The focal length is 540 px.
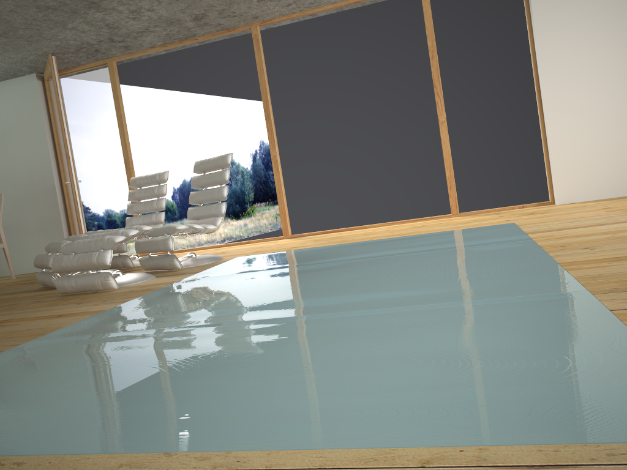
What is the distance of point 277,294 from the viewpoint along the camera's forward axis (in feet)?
9.20

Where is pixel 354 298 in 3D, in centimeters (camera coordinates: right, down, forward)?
(18, 35, 240)

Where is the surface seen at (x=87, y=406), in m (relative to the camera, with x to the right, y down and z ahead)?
(-0.63, 0.52, 1.51)

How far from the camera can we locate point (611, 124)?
5143 mm

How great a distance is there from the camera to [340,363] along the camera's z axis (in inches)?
60.9

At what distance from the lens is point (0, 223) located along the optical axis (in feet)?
20.6

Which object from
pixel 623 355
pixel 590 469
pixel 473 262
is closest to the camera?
pixel 590 469

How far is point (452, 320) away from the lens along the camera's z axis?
1816mm

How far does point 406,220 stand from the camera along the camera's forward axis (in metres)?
5.85

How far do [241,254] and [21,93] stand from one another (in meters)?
3.88

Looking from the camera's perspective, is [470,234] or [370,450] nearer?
[370,450]

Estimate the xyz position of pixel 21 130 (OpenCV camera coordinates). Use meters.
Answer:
(-3.67, -1.11, 6.83)

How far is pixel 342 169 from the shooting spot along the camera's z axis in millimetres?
5987

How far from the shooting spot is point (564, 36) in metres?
5.17

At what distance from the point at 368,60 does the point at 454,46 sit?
89cm

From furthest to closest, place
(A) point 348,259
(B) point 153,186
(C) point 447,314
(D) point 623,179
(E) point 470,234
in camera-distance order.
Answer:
(B) point 153,186
(D) point 623,179
(E) point 470,234
(A) point 348,259
(C) point 447,314

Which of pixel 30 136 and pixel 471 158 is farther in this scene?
pixel 30 136

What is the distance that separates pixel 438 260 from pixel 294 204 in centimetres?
323

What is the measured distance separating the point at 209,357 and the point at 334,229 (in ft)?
14.1

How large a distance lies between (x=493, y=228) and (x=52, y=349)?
3.17 m

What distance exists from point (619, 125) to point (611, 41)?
78 centimetres

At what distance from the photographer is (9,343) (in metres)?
2.59

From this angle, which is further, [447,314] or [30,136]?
[30,136]
